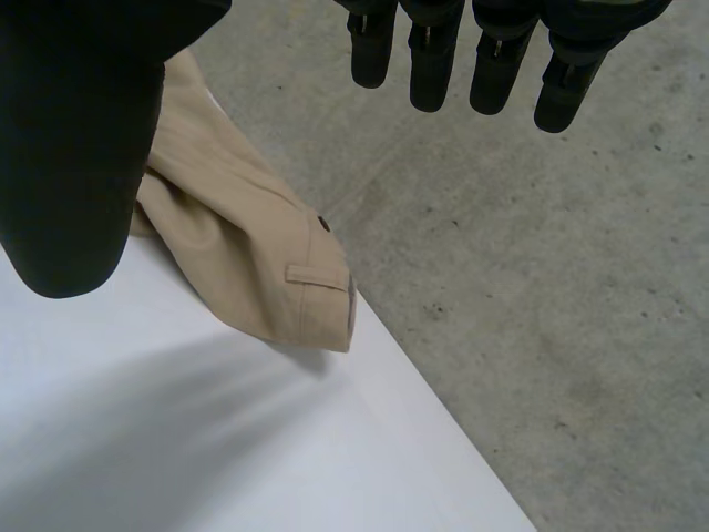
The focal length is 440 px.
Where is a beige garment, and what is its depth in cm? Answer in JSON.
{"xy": [264, 263], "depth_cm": 34.7}
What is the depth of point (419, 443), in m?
0.460
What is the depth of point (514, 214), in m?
0.547
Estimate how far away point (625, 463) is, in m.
0.502
